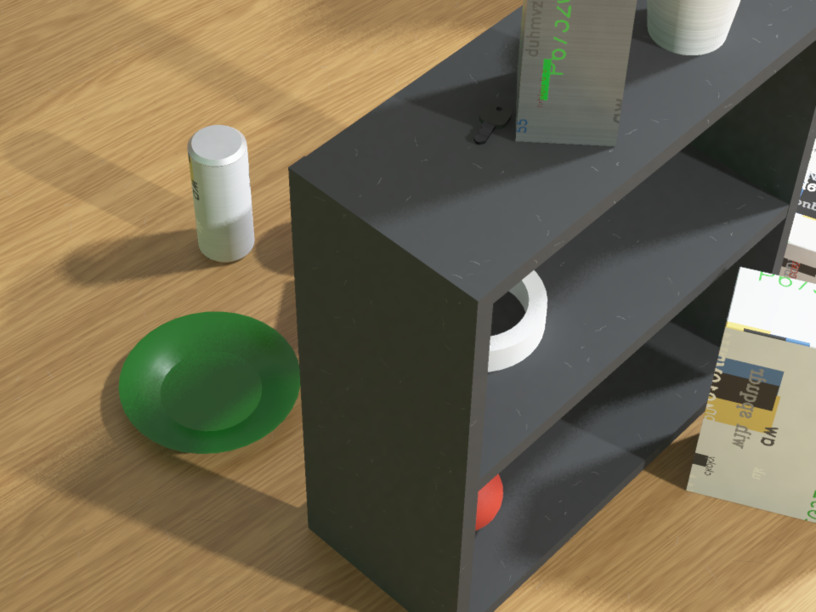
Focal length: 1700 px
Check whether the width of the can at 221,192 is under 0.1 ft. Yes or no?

No.

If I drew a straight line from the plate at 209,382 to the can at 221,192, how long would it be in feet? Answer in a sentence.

My estimate is 0.6 ft.

